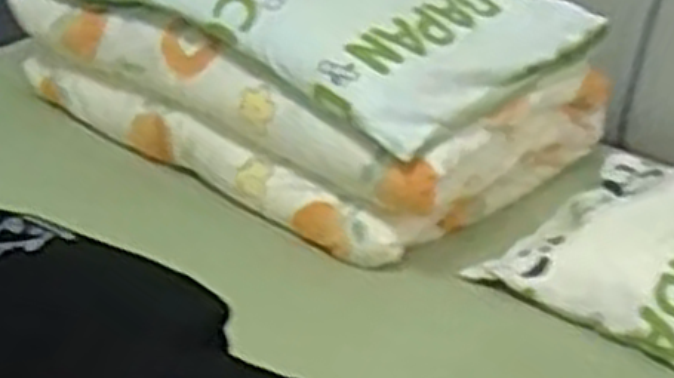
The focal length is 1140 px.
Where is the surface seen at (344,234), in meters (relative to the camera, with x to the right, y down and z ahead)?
(0.008, 0.053, 1.329)

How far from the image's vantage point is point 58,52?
5.163ft

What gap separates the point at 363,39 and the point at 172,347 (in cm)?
61.4

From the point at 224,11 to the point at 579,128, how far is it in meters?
0.51

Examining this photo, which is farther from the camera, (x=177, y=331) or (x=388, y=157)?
(x=388, y=157)

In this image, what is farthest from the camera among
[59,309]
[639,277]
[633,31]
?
[633,31]

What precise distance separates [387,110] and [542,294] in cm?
26.8

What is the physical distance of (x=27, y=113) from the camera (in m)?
1.67

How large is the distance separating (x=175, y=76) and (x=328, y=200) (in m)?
0.28

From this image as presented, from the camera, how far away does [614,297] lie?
4.151 feet

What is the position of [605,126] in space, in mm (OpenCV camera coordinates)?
(363, -85, 1608)

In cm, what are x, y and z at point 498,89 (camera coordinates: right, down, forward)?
(18.6, -11.5, 136.0)

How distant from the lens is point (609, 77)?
5.337 feet

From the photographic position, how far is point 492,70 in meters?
1.36

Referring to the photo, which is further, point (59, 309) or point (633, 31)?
point (633, 31)

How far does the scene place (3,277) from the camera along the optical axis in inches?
30.96

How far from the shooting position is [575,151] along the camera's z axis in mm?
1554

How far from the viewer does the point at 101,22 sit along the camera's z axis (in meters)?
1.50

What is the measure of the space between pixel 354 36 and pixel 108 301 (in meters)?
0.61

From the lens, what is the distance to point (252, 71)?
4.404 feet

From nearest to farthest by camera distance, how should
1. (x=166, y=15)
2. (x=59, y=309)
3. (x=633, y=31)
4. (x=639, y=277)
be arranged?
(x=59, y=309) < (x=639, y=277) < (x=166, y=15) < (x=633, y=31)

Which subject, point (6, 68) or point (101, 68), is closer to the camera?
point (101, 68)

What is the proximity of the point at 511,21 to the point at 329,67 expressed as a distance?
0.26 metres
